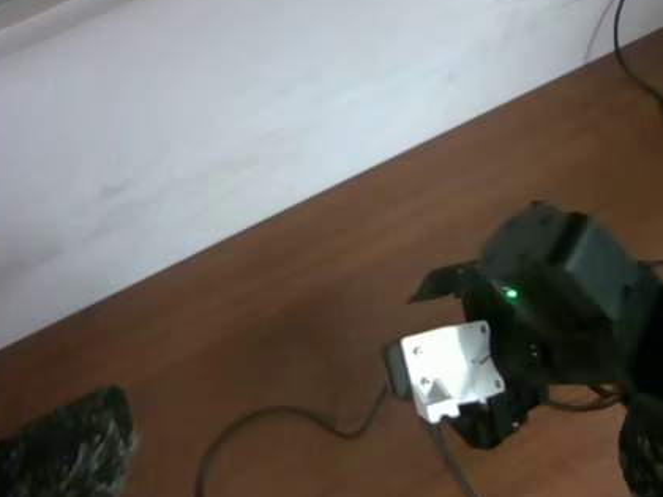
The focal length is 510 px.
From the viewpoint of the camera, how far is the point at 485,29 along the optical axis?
2.115ft

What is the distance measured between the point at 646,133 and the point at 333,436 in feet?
1.92

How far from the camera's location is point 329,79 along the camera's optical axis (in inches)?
24.58

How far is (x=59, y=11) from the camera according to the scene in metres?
0.47

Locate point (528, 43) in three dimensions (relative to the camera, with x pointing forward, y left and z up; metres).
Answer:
(0.687, -0.276, 0.289)

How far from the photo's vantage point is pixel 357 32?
0.58 m

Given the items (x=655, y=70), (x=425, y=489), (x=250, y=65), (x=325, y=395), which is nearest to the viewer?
(x=425, y=489)

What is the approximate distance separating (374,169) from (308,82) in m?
0.20

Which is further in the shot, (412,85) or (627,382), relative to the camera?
(412,85)

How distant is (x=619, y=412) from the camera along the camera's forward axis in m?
0.52

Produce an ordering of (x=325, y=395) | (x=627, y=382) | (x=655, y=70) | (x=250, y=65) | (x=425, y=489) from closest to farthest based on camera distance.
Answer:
1. (x=627, y=382)
2. (x=425, y=489)
3. (x=250, y=65)
4. (x=325, y=395)
5. (x=655, y=70)

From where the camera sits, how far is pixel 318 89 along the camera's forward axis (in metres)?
0.63

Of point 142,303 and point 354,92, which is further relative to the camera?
point 142,303

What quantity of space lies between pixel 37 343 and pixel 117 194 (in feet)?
0.96

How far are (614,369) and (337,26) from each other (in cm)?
46.5

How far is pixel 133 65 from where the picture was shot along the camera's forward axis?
1.739 feet

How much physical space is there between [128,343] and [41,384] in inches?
5.07

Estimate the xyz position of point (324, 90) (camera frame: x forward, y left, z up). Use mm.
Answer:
(634, 8, 195)

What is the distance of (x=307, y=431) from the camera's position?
607mm

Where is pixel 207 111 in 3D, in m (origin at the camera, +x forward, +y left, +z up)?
(0.601, 0.140, 0.158)

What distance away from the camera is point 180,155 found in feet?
2.09

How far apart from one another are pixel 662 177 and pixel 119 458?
73.1cm

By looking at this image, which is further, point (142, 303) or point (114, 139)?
point (142, 303)
